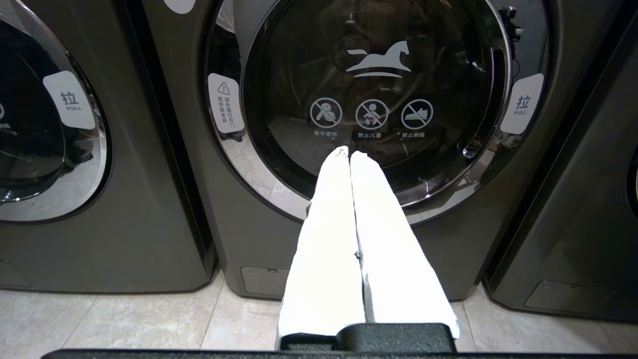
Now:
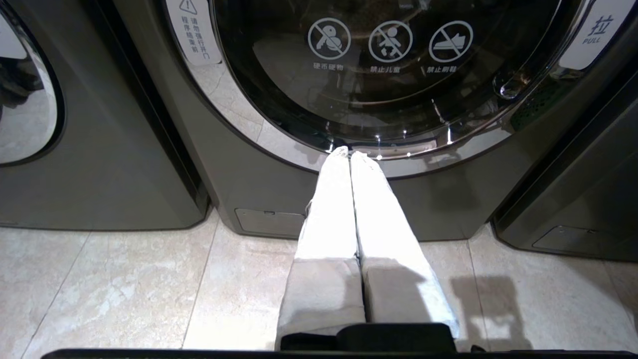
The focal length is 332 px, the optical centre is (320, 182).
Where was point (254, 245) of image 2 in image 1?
[256, 307]
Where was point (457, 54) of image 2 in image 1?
[423, 123]
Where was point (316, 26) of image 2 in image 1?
[316, 103]
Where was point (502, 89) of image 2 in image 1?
[464, 151]
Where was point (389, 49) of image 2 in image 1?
[371, 119]
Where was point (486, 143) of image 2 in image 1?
[460, 197]
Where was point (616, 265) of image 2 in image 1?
[611, 326]
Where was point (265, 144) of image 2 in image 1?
[273, 200]
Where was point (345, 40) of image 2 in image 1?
[337, 113]
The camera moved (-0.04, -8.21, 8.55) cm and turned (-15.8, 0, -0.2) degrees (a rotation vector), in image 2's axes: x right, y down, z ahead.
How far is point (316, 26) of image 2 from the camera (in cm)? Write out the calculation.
Match in image 1: (316, 103)
Lens distortion: small
Without the rotation = (316, 103) rotated by (15.8, 0, 0.2) degrees = (316, -3)
Disparity in y = -3 - 26 = -29 px
Pixels from centre = -3 - 182 = -185 px
Depth = (focal length · move down - pixels from centre · move ahead) / disparity = (332 · (-8.21) - (-185) · 8.55) / (-29) = (-2725.72 - (-1581.75)) / (-29) = -1143.97 / (-29) = 39.4 cm
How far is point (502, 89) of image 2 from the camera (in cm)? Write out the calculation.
Match in image 1: (464, 151)
Lens distortion: small
Without the rotation = (464, 151) rotated by (15.8, 0, 0.2) degrees = (474, 54)
Disparity in y = 54 - 89 = -35 px
Pixels from centre = 54 - 182 = -128 px
Depth = (focal length · move down - pixels from centre · move ahead) / disparity = (332 · (-8.21) - (-128) · 8.55) / (-35) = (-2725.72 - (-1094.4)) / (-35) = -1631.32 / (-35) = 46.6 cm
